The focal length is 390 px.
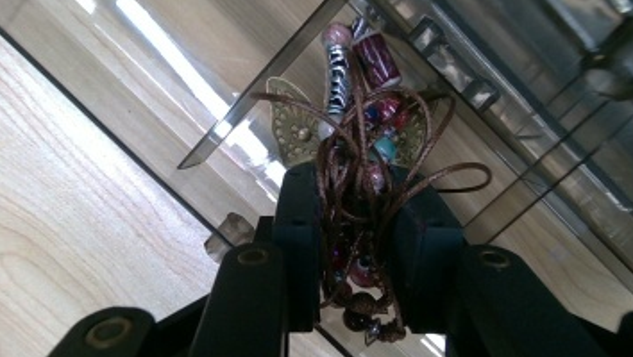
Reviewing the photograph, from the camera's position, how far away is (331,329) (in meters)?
0.156

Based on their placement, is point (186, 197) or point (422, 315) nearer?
point (422, 315)

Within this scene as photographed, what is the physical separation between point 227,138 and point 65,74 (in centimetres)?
6.7

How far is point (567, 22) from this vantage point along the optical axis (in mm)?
142

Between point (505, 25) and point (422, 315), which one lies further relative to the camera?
point (505, 25)

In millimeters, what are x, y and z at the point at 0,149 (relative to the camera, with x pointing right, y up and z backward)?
(-124, 12, -152)

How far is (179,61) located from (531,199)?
144 mm

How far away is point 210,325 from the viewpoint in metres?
0.055

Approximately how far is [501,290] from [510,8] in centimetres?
12.0

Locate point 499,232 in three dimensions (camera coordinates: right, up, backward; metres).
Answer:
(0.071, -0.021, -0.150)

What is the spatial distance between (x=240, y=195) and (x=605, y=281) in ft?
0.484

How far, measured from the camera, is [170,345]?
0.212 feet

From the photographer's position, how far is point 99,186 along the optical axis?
0.501 ft

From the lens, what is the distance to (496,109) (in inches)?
5.73

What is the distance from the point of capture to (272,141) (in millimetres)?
149

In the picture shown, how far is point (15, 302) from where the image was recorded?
0.520ft

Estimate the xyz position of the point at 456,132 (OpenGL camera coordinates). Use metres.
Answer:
(0.053, 0.017, -0.147)

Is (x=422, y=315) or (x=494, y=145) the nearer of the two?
(x=422, y=315)

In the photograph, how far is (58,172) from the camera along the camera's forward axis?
0.153 metres

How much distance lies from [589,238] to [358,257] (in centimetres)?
11.4

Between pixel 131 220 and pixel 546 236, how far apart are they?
0.163 m
